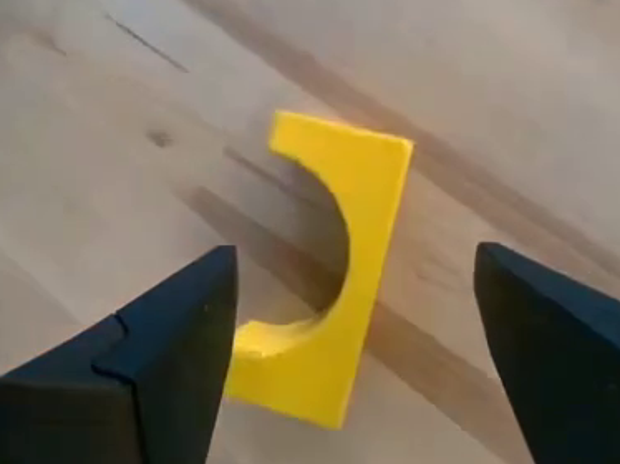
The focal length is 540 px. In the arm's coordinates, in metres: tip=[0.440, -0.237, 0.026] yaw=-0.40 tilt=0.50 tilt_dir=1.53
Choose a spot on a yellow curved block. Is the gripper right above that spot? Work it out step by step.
Yellow curved block: at (355, 232)
Where the gripper would land: (365, 265)
Gap right in the picture ≈ -0.003 m
Gap up in the picture ≈ 0.006 m
Picture right, in the arm's axes = (cos(yaw), sin(yaw)) = (cos(-0.40), sin(-0.40)) = (0.921, -0.389)
Picture up, in the arm's axes = (-sin(yaw), cos(yaw)) = (0.389, 0.921)
Move = gap right × picture right + gap up × picture up = -0.003 × (0.921, -0.389) + 0.006 × (0.389, 0.921) = (0.000, 0.007) m
Target = tip + move = (0.440, -0.237) + (0.000, 0.007) = (0.440, -0.230) m
Distance to move = √(0.000² + 0.007²) = 0.007 m
Lined up (within 0.02 m)? 0.007 < 0.02, so yes
